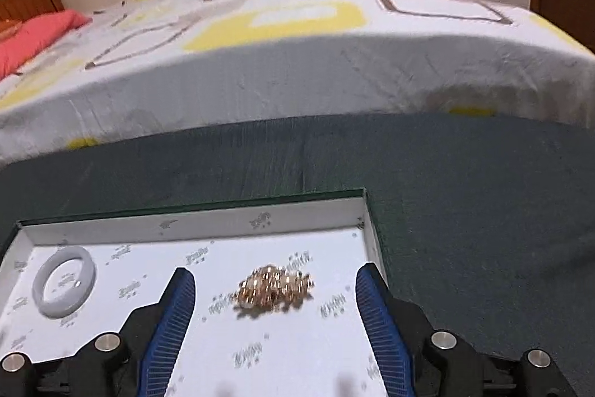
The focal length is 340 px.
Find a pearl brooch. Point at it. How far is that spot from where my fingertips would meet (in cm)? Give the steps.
Where the fingertips would meet: at (279, 283), depth ≈ 12.9 cm
Pearl brooch: at (274, 287), depth ≈ 21.0 cm
Ahead = object depth − fingertip depth = 21.0 − 12.9 = 8.1 cm
Right of the fingertips ≈ -0.2 cm
Down from the fingertips ≈ 2.5 cm
Total distance = √(ahead² + right² + down²) = √(8.1² + (-0.2)² + 2.5²) = 8.5 cm
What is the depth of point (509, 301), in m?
0.176
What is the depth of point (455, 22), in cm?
37.9
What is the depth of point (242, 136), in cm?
39.9
